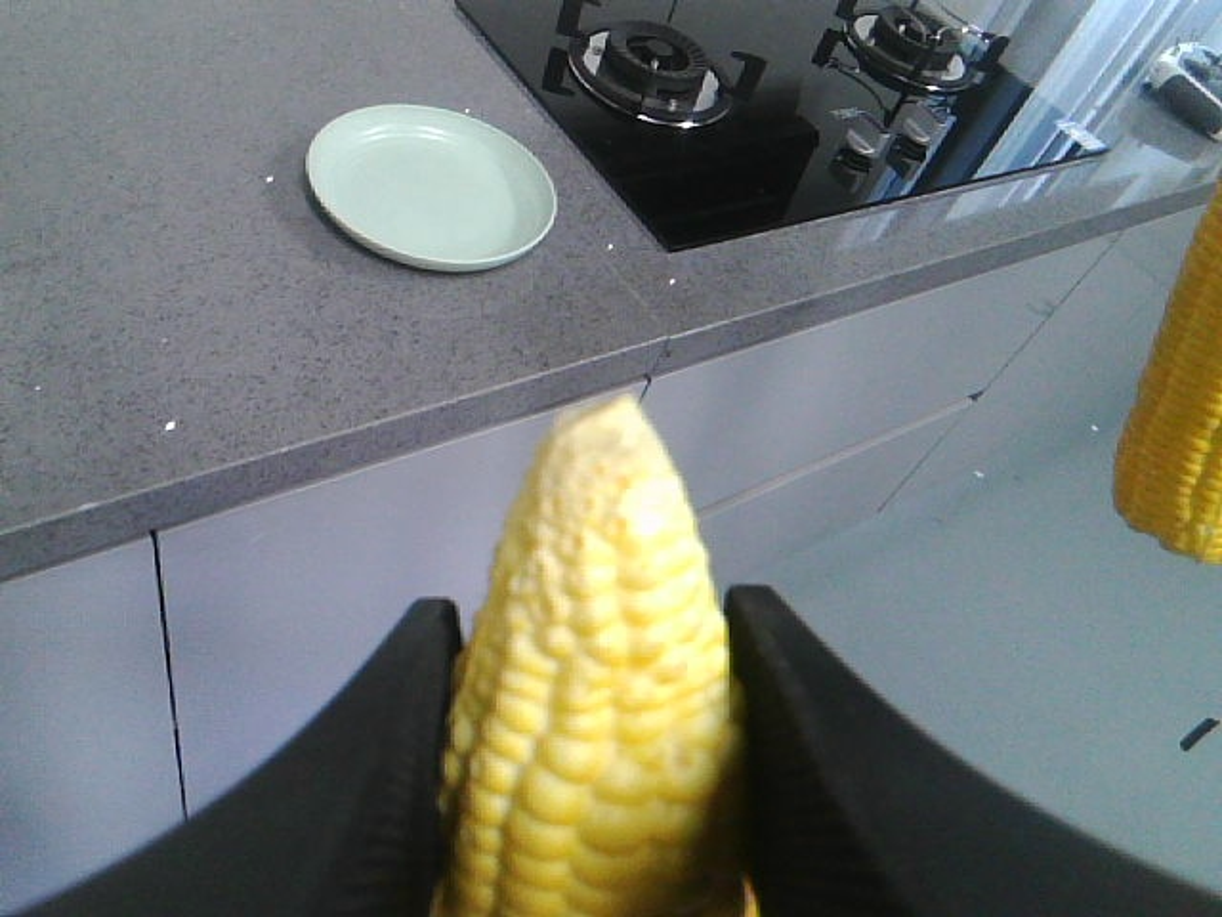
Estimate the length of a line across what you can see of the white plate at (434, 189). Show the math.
Physical size ≈ 19.4 cm
Opposite edges: (309, 147), (548, 227)
Apparent size = √((548 − 309)² + (227 − 147)²) = 252 px
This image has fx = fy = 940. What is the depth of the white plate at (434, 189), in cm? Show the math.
Distance from the camera = focal length × physical size ÷ apparent size = 940 × 19.4 ÷ 252 = 72.4 cm
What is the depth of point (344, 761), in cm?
8.4
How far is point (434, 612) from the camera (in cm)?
11.3
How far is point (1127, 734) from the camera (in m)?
1.660
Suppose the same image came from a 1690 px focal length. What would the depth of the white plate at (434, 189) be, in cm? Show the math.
Distance from the camera = focal length × physical size ÷ apparent size = 1690 × 19.4 ÷ 252 = 130.1 cm
